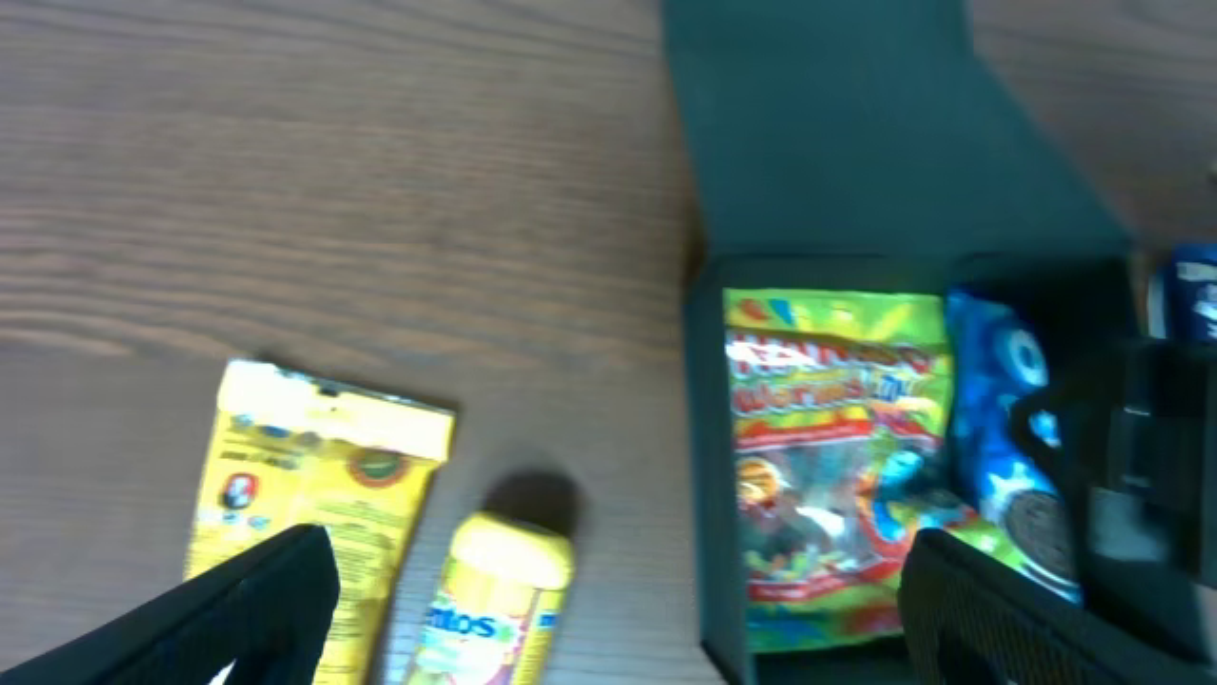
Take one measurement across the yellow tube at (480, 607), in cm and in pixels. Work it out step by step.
Actual size ≈ 5.4 cm
Edge pixels: (435, 593), (553, 631)
Apparent size = √((553 − 435)² + (631 − 593)²) = 124 px
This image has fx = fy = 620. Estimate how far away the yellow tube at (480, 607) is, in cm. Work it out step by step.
Distance = focal length × actual size / apparent size = 620 × 5.4 / 124 = 27.0 cm
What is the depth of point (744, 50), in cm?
37.5
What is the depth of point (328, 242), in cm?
34.3
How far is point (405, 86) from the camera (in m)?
0.364
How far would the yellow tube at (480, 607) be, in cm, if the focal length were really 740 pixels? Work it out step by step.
Distance = focal length × actual size / apparent size = 740 × 5.4 / 124 = 32.2 cm
